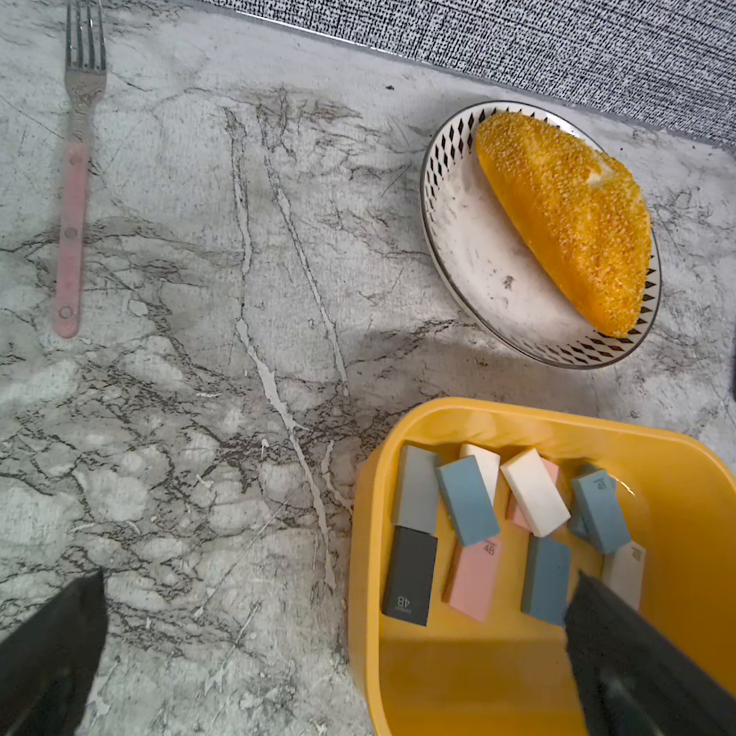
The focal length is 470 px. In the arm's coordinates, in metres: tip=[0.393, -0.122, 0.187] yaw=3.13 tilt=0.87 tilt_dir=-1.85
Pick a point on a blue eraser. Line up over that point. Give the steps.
Blue eraser: at (600, 508)
Going straight down, the gripper lands at: (226, 551)
Error right in the image ≈ 0.228 m
Error up in the image ≈ 0.021 m
Image right, in the arm's axes = (cos(yaw), sin(yaw)) = (cos(3.13), sin(3.13)) = (-1.000, 0.012)
Image up, in the arm's axes = (-sin(yaw), cos(yaw)) = (-0.012, -1.000)
Move = error right × image right + error up × image up = 0.228 × (-1.000, 0.012) + 0.021 × (-0.012, -1.000) = (-0.228, -0.018) m
Target = tip + move = (0.393, -0.122) + (-0.228, -0.018) = (0.165, -0.140) m
Distance to move = √((-0.228)² + (-0.018)²) = 0.229 m
Lined up already (within 0.02 m)? 0.229 ≥ 0.02, so no
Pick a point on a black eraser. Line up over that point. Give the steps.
Black eraser: at (409, 577)
Going straight down, the gripper lands at: (226, 551)
Error right in the image ≈ 0.098 m
Error up in the image ≈ -0.013 m
Image right, in the arm's axes = (cos(yaw), sin(yaw)) = (cos(3.13), sin(3.13)) = (-1.000, 0.012)
Image up, in the arm's axes = (-sin(yaw), cos(yaw)) = (-0.012, -1.000)
Move = error right × image right + error up × image up = 0.098 × (-1.000, 0.012) + (-0.013) × (-0.012, -1.000) = (-0.098, 0.014) m
Target = tip + move = (0.393, -0.122) + (-0.098, 0.014) = (0.295, -0.108) m
Distance to move = √((-0.098)² + 0.014²) = 0.099 m
Lined up already (within 0.02 m)? 0.099 ≥ 0.02, so no
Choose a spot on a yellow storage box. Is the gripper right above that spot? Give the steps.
Yellow storage box: at (540, 420)
Going straight down, the gripper lands at: (226, 551)
Error right in the image ≈ 0.158 m
Error up in the image ≈ 0.062 m
Image right, in the arm's axes = (cos(yaw), sin(yaw)) = (cos(3.13), sin(3.13)) = (-1.000, 0.012)
Image up, in the arm's axes = (-sin(yaw), cos(yaw)) = (-0.012, -1.000)
Move = error right × image right + error up × image up = 0.158 × (-1.000, 0.012) + 0.062 × (-0.012, -1.000) = (-0.159, -0.060) m
Target = tip + move = (0.393, -0.122) + (-0.159, -0.060) = (0.234, -0.182) m
Distance to move = √((-0.159)² + (-0.060)²) = 0.170 m
Lined up (within 0.02 m)? 0.170 ≥ 0.02, so no
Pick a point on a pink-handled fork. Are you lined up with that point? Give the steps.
Pink-handled fork: at (73, 230)
Going straight down, the gripper lands at: (226, 551)
Error right in the image ≈ -0.099 m
Error up in the image ≈ 0.160 m
Image right, in the arm's axes = (cos(yaw), sin(yaw)) = (cos(3.13), sin(3.13)) = (-1.000, 0.012)
Image up, in the arm's axes = (-sin(yaw), cos(yaw)) = (-0.012, -1.000)
Move = error right × image right + error up × image up = -0.099 × (-1.000, 0.012) + 0.160 × (-0.012, -1.000) = (0.097, -0.161) m
Target = tip + move = (0.393, -0.122) + (0.097, -0.161) = (0.490, -0.283) m
Distance to move = √(0.097² + (-0.161)²) = 0.188 m
Lined up (within 0.02 m)? 0.188 ≥ 0.02, so no
